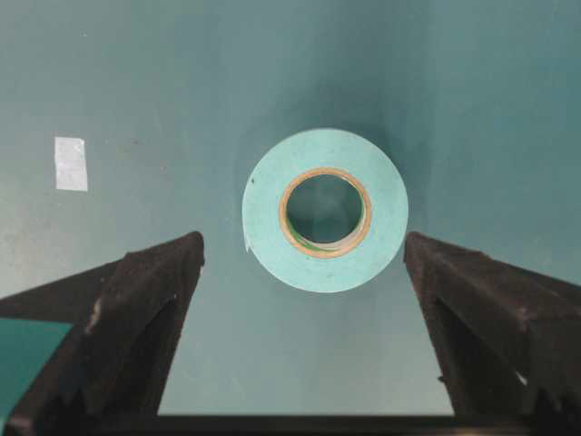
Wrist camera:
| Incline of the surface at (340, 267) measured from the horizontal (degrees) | 2° |
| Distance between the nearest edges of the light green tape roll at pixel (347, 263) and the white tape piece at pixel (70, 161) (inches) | 2.2 in |
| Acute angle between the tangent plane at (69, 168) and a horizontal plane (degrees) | 0° |
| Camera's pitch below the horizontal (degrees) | 78° |
